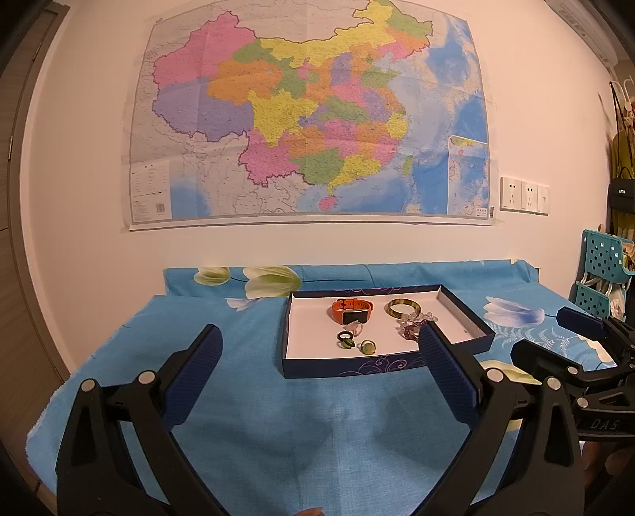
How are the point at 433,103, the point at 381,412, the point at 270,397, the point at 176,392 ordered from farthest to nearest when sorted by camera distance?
1. the point at 433,103
2. the point at 270,397
3. the point at 381,412
4. the point at 176,392

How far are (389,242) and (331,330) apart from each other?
0.250 metres

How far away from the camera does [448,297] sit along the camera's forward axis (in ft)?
1.357

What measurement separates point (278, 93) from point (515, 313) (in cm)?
64.9

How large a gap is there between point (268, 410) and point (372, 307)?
0.827ft

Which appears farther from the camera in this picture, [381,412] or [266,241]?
[266,241]

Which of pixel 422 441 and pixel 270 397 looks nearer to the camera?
pixel 422 441

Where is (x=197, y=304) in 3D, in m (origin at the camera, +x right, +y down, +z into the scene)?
(-0.240, 0.095, 0.429)

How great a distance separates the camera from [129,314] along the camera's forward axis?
0.548m

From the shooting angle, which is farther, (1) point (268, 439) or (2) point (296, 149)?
(2) point (296, 149)

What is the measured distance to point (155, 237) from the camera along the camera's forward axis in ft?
1.630

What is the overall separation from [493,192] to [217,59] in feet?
2.433

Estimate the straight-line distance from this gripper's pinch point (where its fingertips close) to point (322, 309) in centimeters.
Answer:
30.0

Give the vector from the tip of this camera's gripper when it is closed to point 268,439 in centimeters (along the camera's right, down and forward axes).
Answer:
(-4.8, 13.9, 4.8)

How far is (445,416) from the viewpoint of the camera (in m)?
0.191

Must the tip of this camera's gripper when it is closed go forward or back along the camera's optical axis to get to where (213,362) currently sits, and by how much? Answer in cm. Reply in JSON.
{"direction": "back", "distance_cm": 3.5}

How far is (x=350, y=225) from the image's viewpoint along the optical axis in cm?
50.7

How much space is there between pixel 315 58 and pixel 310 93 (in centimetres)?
9.4

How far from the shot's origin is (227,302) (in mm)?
445

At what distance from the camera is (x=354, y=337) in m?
0.345

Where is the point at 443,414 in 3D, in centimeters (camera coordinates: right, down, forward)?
(13.1, 16.8, 19.5)

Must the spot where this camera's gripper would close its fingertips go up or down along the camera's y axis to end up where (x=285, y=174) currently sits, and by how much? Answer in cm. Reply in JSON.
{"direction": "up", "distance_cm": 20.0}

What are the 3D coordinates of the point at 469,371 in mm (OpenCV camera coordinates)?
(52, 40, 66)

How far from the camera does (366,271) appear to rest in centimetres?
51.2

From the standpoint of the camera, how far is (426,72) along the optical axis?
1.335 ft

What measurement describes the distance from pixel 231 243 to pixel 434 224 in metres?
0.455

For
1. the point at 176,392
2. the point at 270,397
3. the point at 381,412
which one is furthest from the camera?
the point at 270,397
